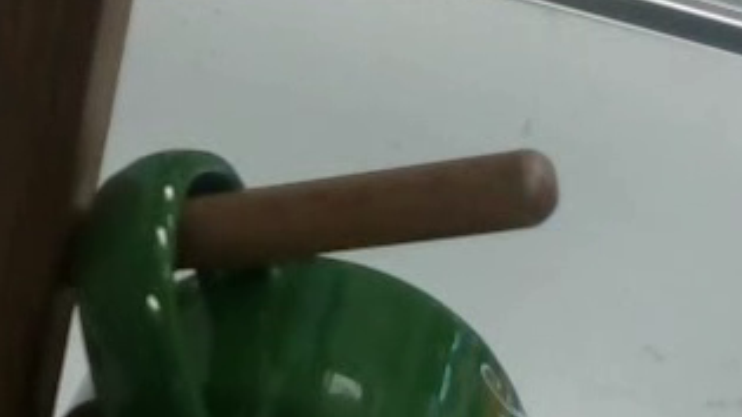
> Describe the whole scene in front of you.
A glossy green mug hangs by its handle from a round-ended wooden peg, which sticks out beside a darker brown wooden upright on the left. Behind them is a plain, pale surface with a shiny metallic edge at the top right. The lower part of the mug is cut off by the bottom of the view.
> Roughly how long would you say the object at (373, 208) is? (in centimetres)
4.8 cm.
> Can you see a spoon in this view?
No, there's no spoon in view.
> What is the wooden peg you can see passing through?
The wooden peg passes through the handle of a green mug.
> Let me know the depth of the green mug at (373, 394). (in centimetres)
19.8 cm, roughly.
